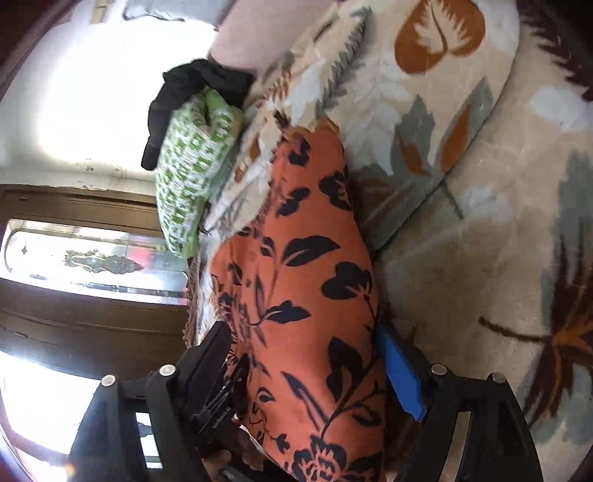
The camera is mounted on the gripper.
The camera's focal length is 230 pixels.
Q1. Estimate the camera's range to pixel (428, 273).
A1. 113 millimeters

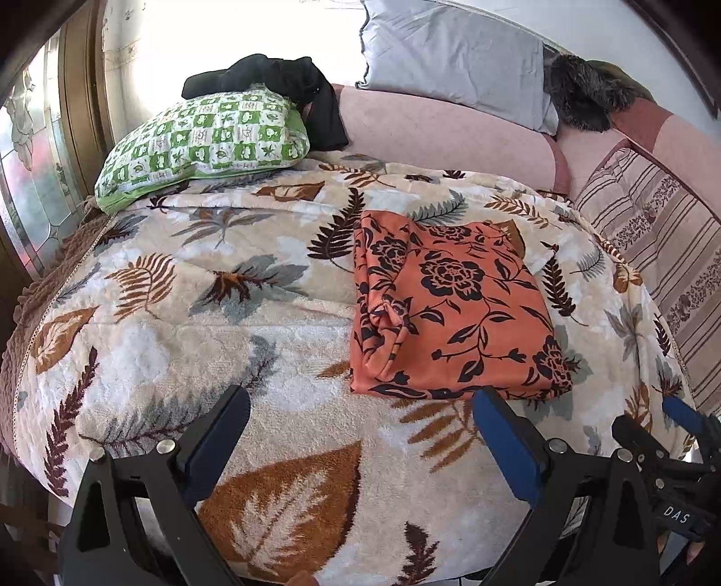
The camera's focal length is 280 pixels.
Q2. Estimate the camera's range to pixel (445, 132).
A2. 570 millimeters

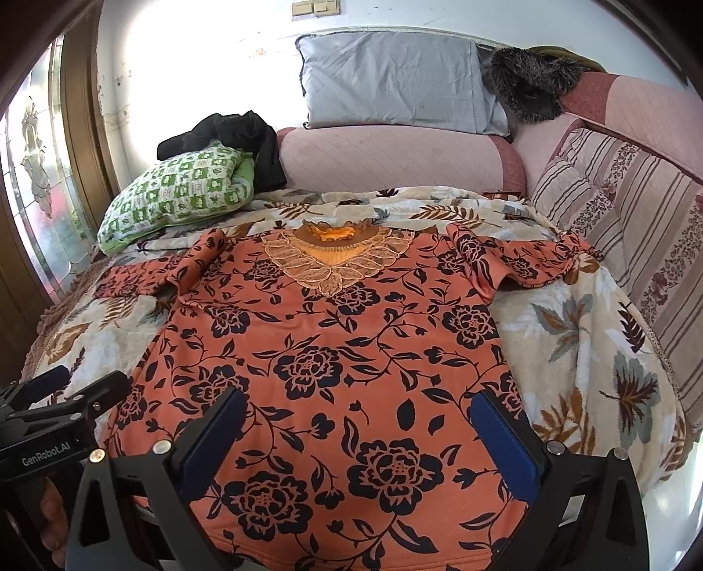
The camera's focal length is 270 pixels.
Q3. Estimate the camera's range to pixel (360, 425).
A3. 238 millimeters

